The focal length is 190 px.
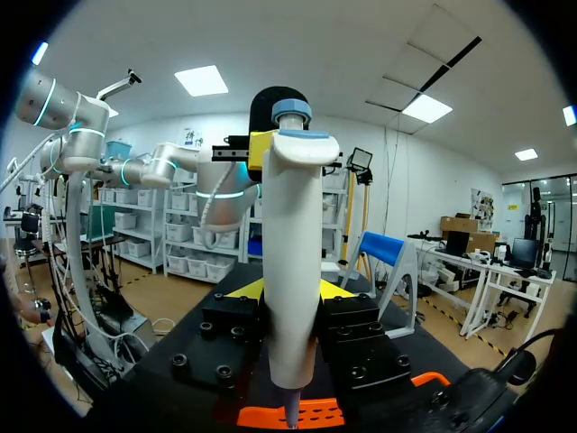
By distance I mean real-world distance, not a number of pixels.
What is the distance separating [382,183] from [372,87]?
1.476m

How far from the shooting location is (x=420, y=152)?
2.774m

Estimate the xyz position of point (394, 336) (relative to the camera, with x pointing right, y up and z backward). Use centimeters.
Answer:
(27.0, -33.3, -36.8)

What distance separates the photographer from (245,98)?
7.733ft

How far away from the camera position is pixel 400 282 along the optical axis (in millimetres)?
2280

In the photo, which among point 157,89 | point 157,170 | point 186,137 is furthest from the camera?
point 186,137

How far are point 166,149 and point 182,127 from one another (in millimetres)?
2808

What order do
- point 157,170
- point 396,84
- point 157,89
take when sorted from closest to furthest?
point 157,170, point 396,84, point 157,89

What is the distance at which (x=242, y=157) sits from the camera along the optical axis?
0.183 meters

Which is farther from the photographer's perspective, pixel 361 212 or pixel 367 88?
pixel 361 212

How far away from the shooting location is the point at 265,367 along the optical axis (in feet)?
0.943

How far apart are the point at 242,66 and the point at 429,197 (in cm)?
350.6

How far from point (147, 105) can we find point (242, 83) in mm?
1830

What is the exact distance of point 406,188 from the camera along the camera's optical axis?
275.4 centimetres

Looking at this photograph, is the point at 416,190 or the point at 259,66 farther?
the point at 416,190

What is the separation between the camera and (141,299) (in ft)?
4.568

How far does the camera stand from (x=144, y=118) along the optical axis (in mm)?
2540

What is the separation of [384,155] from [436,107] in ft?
4.012

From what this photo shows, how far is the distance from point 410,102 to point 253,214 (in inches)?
101.04

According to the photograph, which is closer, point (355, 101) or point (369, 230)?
point (355, 101)

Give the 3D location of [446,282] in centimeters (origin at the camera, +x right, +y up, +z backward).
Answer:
(240.1, -111.5, -207.8)

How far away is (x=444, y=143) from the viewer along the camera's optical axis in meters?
2.693

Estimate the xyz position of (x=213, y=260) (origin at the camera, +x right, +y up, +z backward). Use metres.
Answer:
(-1.047, -0.647, -2.304)
